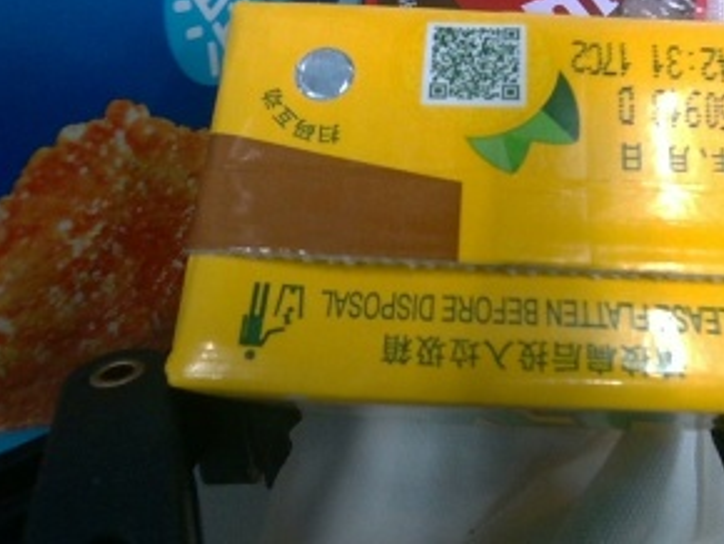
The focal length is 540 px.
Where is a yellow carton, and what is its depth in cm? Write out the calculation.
Location: (540, 213)
Edges: (543, 407), (564, 18)
Size in the image = √((564 − 543)² + (407 − 18)²) = 390 px
True size ≈ 5.0 cm
Distance from the camera = focal length × true size / size in the image = 540 × 5.0 / 390 = 6.9 cm
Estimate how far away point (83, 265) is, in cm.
6.9
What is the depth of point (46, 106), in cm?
5.5
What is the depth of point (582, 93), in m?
0.070
